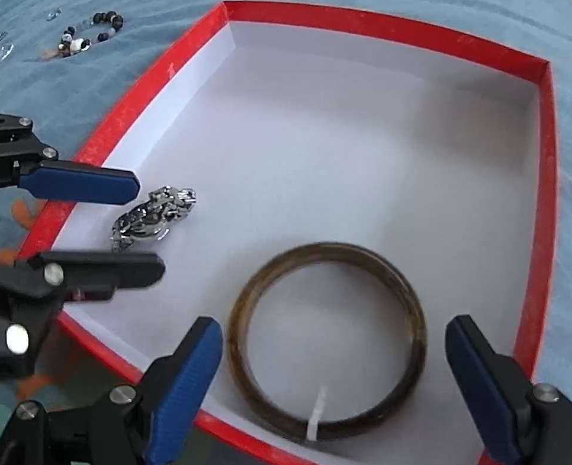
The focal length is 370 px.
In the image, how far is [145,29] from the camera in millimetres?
261

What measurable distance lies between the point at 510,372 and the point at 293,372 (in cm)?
7.9

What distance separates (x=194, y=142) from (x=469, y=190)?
147mm

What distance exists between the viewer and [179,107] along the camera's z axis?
0.207 metres

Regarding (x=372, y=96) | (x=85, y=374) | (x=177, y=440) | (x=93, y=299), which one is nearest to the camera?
(x=177, y=440)

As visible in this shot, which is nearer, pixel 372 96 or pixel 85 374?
pixel 85 374

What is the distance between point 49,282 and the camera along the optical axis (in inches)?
3.85

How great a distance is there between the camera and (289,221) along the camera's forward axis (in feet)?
0.535

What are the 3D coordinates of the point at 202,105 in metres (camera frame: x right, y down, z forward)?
(-0.052, -0.076, 0.209)

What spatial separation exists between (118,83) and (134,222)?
5.04 inches

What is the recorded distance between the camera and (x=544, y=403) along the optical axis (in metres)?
0.059

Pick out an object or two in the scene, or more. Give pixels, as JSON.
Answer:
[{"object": "bangle", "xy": [330, 346]}]

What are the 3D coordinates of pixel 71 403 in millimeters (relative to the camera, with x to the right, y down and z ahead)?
(-98, 75, 130)

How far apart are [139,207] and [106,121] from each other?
0.049 metres

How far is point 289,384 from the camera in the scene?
126 millimetres

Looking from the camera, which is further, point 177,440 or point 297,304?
point 297,304

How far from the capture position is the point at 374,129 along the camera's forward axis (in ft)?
0.595

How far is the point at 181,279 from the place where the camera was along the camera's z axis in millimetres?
156
